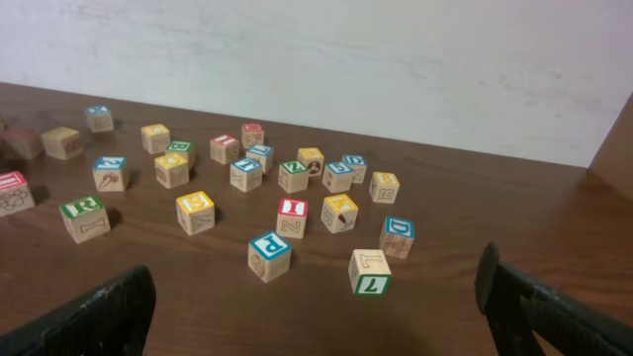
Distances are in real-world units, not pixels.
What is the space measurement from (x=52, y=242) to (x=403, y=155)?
0.497 metres

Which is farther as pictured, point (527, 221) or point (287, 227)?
point (527, 221)

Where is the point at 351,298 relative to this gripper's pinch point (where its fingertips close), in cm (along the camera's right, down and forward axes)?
(3.6, 7.7, 20.0)

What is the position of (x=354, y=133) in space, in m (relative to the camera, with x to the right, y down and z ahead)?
(0.080, -0.082, 0.622)

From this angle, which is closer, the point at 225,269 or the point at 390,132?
the point at 225,269

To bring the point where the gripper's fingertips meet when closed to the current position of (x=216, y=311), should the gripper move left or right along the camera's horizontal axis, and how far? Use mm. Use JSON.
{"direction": "left", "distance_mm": 80}

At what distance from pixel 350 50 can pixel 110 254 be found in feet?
1.502

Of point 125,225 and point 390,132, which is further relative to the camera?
point 390,132

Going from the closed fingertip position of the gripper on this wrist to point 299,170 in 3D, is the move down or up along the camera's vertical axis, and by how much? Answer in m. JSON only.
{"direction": "up", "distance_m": 0.042}

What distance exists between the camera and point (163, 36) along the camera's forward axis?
1.788ft

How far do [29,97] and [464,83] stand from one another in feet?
2.539

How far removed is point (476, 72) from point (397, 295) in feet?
1.446

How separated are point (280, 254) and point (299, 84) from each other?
0.377m

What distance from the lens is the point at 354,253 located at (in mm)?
303

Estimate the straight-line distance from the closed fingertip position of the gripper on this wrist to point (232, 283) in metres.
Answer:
0.218

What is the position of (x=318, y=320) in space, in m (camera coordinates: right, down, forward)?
(0.005, 0.122, 0.270)

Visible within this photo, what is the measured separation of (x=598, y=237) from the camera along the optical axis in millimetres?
437

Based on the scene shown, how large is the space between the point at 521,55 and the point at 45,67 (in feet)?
2.776

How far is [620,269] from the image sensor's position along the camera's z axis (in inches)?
15.23

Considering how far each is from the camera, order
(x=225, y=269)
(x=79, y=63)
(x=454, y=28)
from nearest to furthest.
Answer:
(x=225, y=269) → (x=454, y=28) → (x=79, y=63)

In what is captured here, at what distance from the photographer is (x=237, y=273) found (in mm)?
301

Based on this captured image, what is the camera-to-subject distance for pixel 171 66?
0.571m

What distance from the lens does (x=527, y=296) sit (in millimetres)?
72

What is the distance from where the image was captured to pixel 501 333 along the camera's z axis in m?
0.084

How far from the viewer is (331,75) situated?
0.571 meters

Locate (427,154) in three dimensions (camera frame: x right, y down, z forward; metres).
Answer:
(0.210, -0.040, 0.588)

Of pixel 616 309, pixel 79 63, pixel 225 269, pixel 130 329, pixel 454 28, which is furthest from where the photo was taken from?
pixel 79 63
